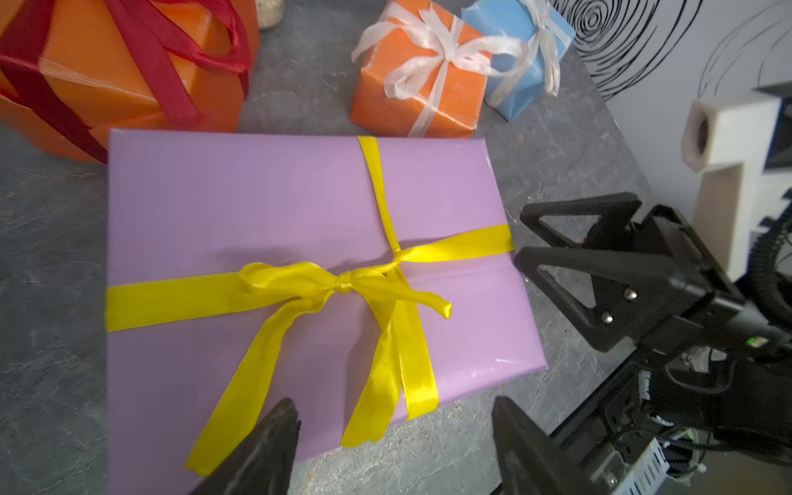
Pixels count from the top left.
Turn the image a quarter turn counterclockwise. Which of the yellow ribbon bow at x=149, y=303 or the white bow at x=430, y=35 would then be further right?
the yellow ribbon bow
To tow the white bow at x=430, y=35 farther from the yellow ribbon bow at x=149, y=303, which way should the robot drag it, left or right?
right
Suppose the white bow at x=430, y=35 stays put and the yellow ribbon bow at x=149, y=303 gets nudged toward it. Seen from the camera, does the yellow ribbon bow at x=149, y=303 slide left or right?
right
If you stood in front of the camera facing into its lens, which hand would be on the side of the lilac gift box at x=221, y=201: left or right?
right
